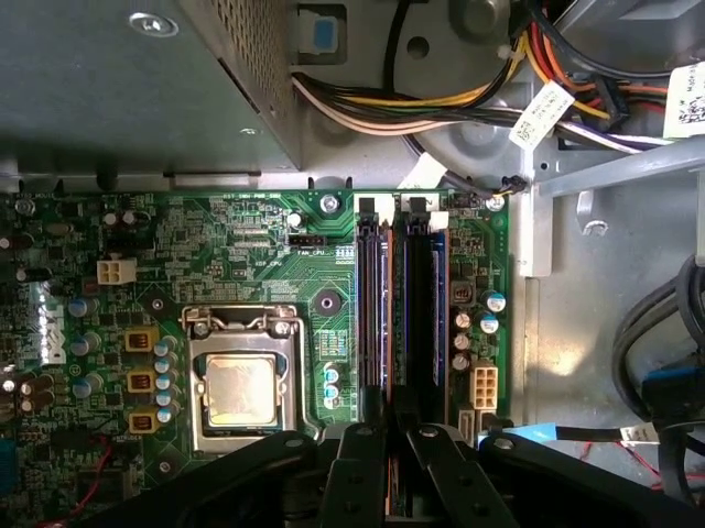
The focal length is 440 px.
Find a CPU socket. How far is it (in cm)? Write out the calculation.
Pixel: (243, 347)
Opposite edges: (189, 380), (295, 377)
Apparent span = √((295 − 189)² + (380 − 377)²) = 106 px
Actual span ≈ 4.6 cm
Distance = focal length × actual span / apparent span = 440 × 4.6 / 106 = 19.1 cm
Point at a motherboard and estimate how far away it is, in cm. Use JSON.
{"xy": [182, 325], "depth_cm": 19.0}
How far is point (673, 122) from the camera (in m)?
0.096
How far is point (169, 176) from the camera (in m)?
0.193
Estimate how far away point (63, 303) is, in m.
0.191
